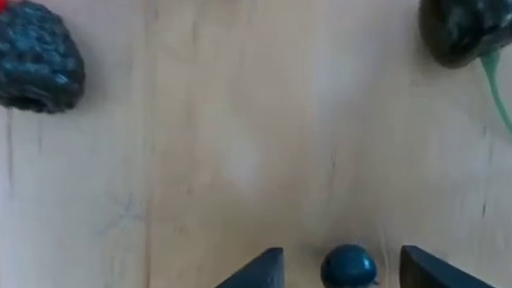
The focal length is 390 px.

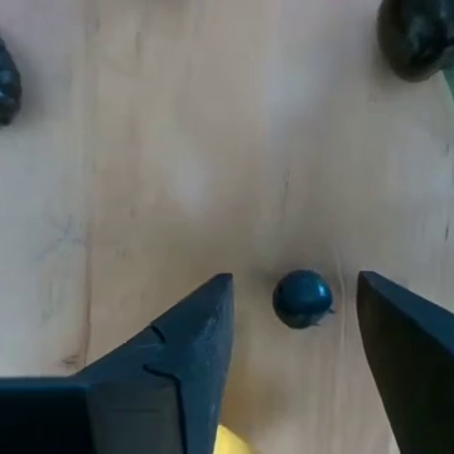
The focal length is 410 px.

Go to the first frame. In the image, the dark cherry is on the right.
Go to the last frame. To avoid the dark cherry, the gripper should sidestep left.
